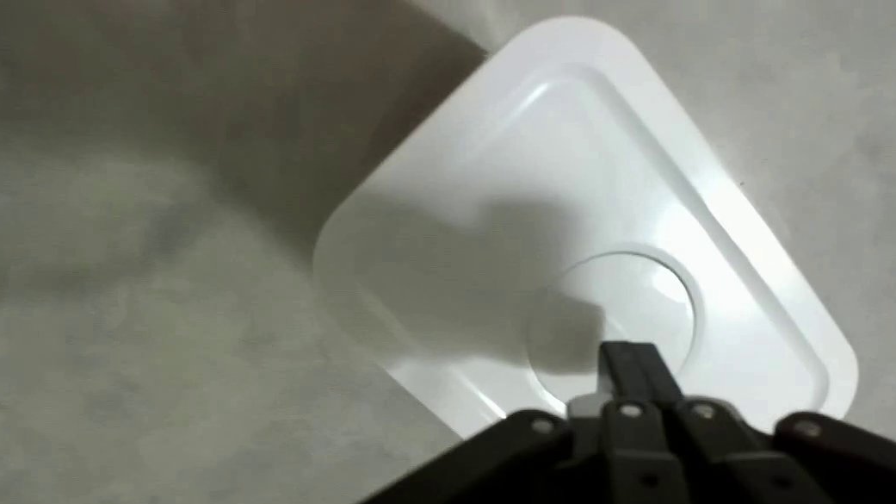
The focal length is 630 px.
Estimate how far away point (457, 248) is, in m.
0.168
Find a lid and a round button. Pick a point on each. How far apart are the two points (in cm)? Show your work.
Lid: at (552, 229), depth ≈ 16.9 cm
Round button: at (617, 298), depth ≈ 17.9 cm
Difference across the image ≈ 2.6 cm
Depth difference = 17.9 − 16.9 = 1.0 cm
Total distance = √(difference across the image² + depth difference²) = √(2.6² + 1.0²) = 2.8 cm
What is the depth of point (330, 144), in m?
0.304
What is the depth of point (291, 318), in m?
0.334
